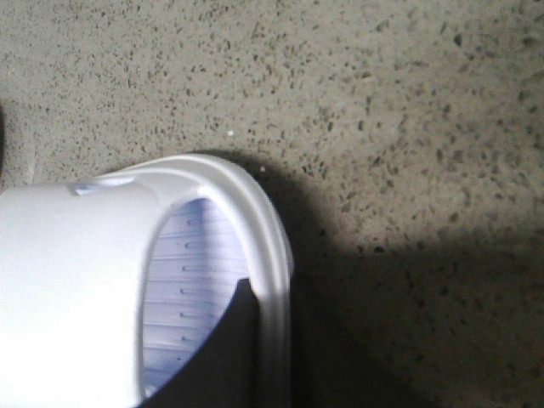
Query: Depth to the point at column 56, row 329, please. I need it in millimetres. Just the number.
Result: 126
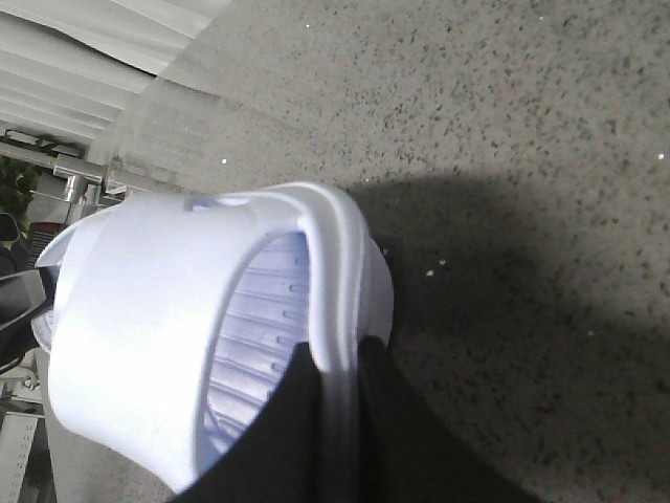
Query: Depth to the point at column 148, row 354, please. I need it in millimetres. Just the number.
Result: 136
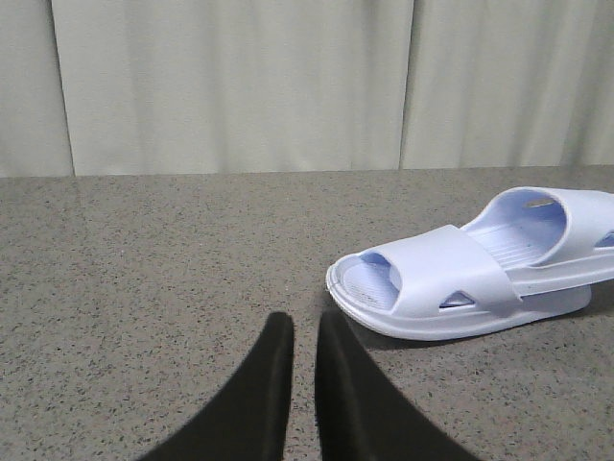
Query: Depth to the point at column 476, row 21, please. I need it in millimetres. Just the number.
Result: 612
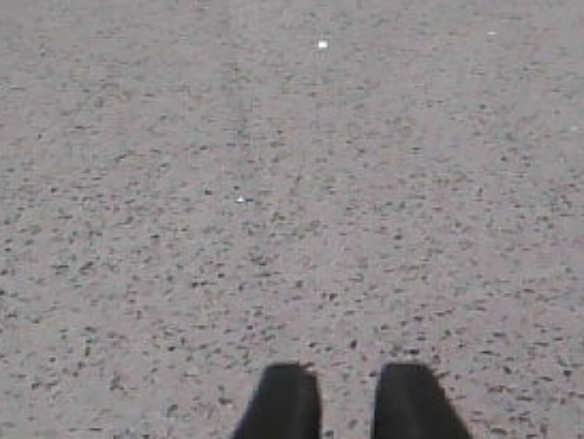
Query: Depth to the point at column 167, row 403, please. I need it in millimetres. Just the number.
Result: 253
